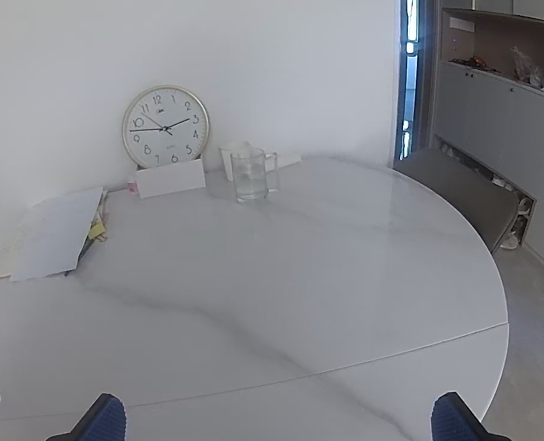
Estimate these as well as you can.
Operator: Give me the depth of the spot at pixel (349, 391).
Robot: Depth: 45.1 cm.
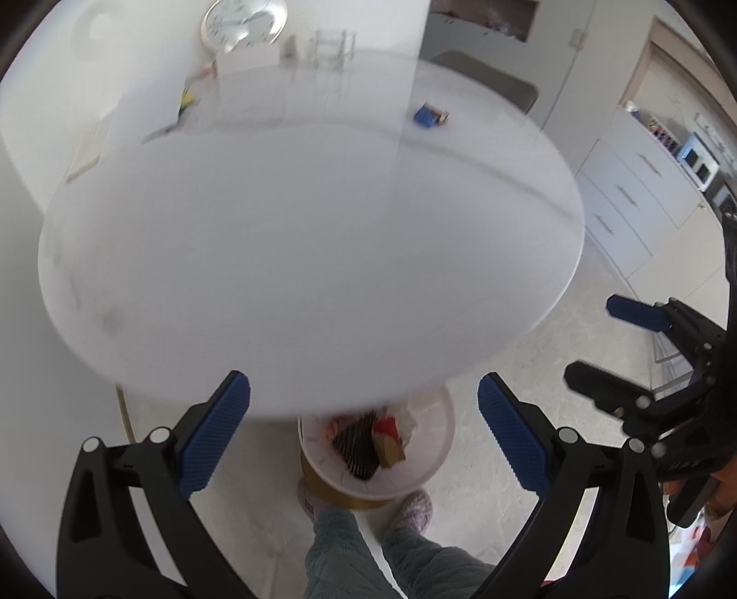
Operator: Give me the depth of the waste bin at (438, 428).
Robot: Depth: 45.6 cm.
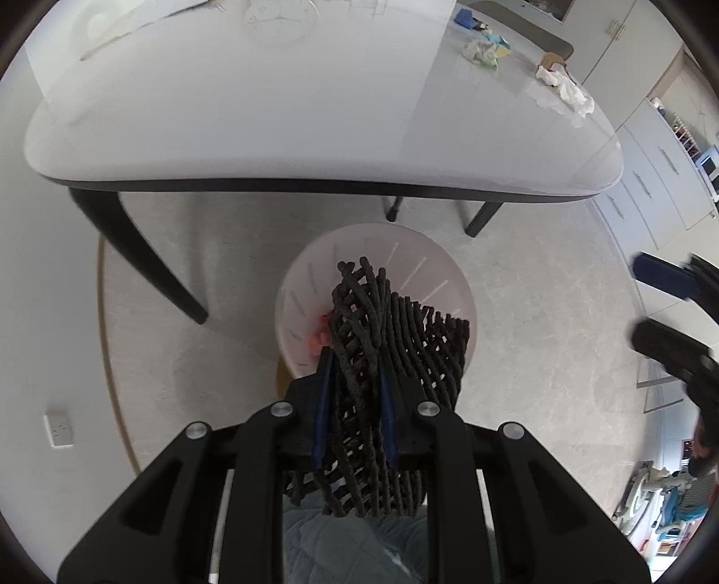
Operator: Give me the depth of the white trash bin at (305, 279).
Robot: Depth: 37.8 cm.
